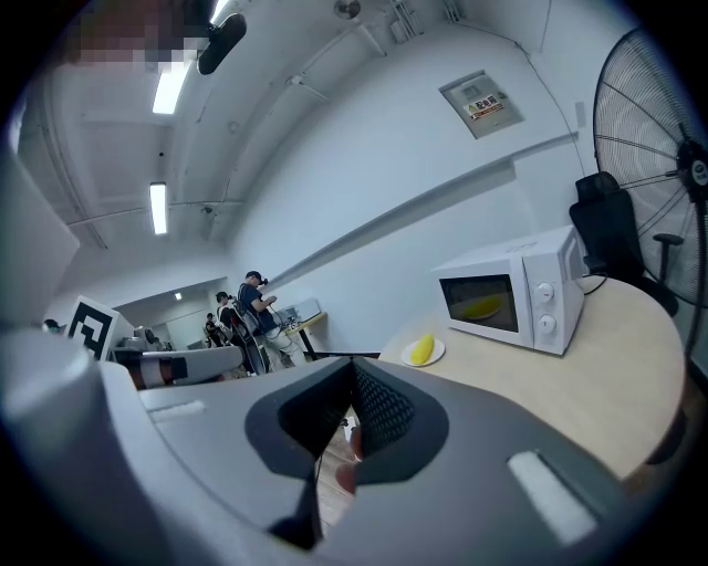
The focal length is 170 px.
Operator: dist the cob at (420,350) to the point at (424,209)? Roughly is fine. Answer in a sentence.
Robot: The point at (424,209) lies at a distance from the cob at (420,350) of about 4 feet.
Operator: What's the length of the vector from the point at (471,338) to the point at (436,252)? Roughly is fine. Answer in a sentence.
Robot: In the real scene, the point at (471,338) and the point at (436,252) are separated by 3 feet, point to point.
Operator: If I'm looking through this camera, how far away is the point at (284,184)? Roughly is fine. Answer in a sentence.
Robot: The range from the camera to the point at (284,184) is 6 feet.
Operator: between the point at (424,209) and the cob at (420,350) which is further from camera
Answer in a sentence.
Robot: Of the point at (424,209) and the cob at (420,350), the more remote from the camera is the point at (424,209).
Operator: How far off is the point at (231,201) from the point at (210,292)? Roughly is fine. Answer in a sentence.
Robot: The Euclidean distance from the point at (210,292) to the point at (231,201) measures 8 feet.
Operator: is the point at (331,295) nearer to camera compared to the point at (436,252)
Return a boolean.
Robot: False
